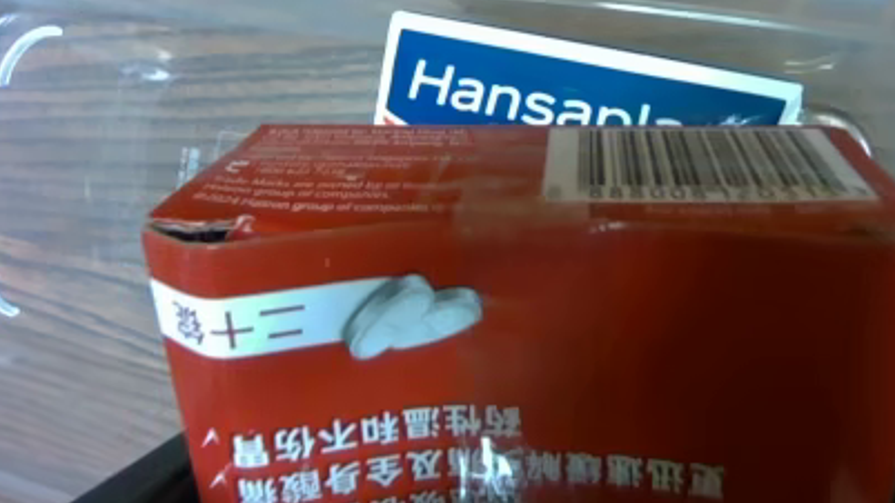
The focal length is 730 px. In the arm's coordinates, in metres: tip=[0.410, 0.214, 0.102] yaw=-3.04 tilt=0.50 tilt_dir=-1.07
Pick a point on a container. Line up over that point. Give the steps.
Container: at (87, 21)
Where the gripper would land: (537, 431)
Error right in the image: about -0.185 m
Error up in the image: about 0.088 m
Image right, in the arm's axes = (cos(yaw), sin(yaw)) = (cos(-3.04), sin(-3.04)) = (-0.995, -0.101)
Image up, in the arm's axes = (-sin(yaw), cos(yaw)) = (0.101, -0.995)
Move = error right * image right + error up * image up = -0.185 * (-0.995, -0.101) + 0.088 * (0.101, -0.995) = (0.193, -0.069) m
New position = tip + move = (0.410, 0.214) + (0.193, -0.069) = (0.603, 0.145) m
Distance to move = sqrt(0.193^2 + (-0.069)^2) = 0.205 m
Lined up before moving (within 0.02 m)? 0.205 >= 0.02, so no
